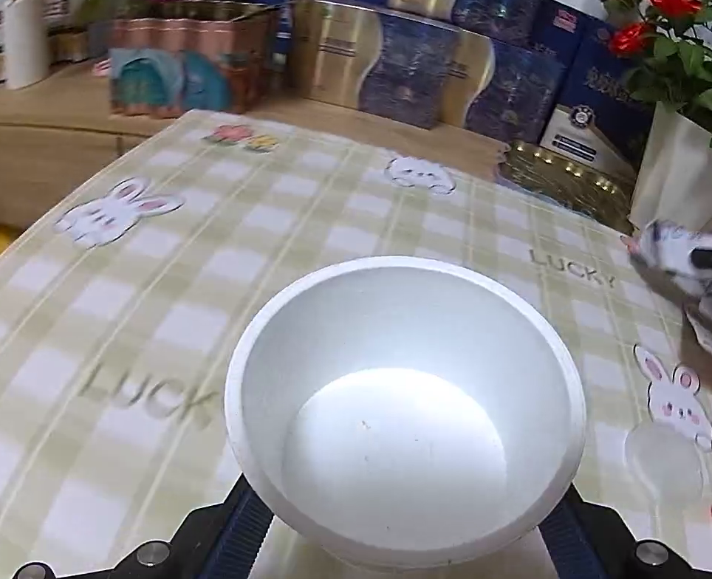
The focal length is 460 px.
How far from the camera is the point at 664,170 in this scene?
0.49 metres

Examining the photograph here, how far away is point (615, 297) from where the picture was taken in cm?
35.7

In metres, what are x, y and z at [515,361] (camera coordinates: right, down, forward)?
(0.040, 0.018, 0.109)

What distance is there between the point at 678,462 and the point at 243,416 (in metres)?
0.28

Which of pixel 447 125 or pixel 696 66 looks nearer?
pixel 696 66

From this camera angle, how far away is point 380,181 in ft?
1.38

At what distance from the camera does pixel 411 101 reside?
639 mm

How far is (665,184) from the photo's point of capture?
1.617 ft

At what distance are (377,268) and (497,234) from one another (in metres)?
0.30

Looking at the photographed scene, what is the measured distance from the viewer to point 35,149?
0.60 meters

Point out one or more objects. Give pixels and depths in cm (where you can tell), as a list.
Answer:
- white foam bowl (403, 408)
- counter (122, 326): 23.7 cm

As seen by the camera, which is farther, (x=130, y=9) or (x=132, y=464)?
(x=130, y=9)

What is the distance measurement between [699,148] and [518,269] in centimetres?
34.2

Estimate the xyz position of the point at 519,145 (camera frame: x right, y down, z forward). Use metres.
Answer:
(0.259, -0.241, 0.681)

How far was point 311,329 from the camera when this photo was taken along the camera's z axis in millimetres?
118

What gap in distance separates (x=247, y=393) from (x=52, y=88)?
2.945ft

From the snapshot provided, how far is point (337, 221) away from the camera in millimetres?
354

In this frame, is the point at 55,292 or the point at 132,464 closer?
the point at 132,464
